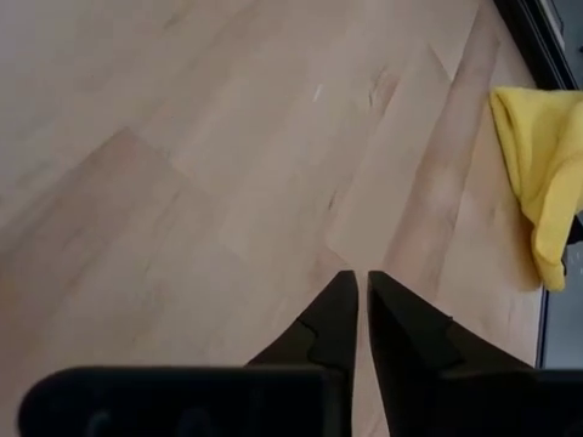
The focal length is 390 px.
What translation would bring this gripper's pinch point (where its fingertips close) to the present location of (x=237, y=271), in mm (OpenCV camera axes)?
(-41, 0, 47)

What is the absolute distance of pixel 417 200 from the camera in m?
0.24

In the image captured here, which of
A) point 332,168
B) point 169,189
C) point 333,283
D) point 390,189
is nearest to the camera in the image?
point 333,283

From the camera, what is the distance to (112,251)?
0.13 meters

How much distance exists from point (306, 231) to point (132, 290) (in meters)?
0.08

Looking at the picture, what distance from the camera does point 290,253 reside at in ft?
0.56

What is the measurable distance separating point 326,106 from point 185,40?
2.92 inches

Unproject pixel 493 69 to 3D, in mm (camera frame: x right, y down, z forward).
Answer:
(188, -139, 349)

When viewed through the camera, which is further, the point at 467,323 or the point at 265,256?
the point at 467,323

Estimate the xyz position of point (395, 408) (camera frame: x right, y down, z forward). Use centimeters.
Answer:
(2.1, 3.8, 7.6)

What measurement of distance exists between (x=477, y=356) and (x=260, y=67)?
0.510 feet

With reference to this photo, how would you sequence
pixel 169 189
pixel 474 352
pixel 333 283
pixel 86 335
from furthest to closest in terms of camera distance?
pixel 169 189, pixel 86 335, pixel 333 283, pixel 474 352

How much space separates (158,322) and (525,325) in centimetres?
29.8

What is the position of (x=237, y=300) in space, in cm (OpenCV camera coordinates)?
(-2.0, 3.1, 15.3)

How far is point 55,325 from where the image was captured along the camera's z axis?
0.12 meters

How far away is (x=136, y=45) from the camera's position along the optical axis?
0.475ft

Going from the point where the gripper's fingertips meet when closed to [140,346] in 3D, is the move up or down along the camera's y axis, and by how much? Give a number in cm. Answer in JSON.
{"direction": "down", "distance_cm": 2.1}

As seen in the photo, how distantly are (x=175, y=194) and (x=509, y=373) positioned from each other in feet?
0.41

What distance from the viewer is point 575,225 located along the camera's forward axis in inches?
19.62

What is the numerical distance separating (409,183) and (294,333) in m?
0.19

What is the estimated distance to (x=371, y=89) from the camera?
0.745ft

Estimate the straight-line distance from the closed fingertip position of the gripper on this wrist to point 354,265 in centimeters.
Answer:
8.8

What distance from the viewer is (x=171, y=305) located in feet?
0.45

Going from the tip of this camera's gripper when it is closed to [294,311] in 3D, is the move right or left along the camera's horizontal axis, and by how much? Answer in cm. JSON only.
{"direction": "left", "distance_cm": 1.9}

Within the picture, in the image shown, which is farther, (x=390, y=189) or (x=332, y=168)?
(x=390, y=189)

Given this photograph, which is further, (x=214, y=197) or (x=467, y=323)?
(x=467, y=323)

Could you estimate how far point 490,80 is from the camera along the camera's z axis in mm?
339
